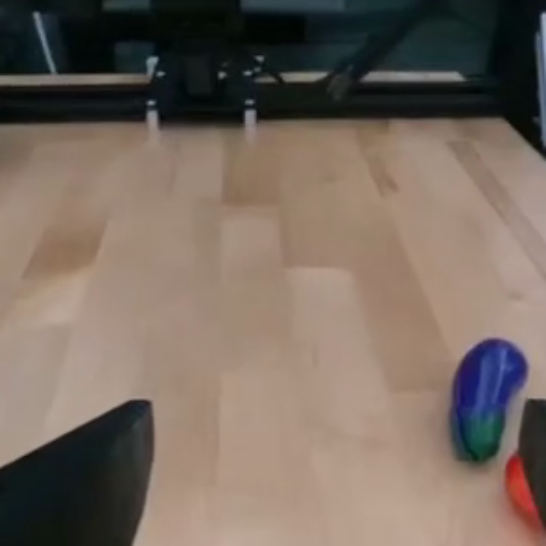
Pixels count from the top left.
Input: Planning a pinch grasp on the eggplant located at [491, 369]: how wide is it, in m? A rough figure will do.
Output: 0.03 m
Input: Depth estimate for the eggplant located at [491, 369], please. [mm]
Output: 315 mm
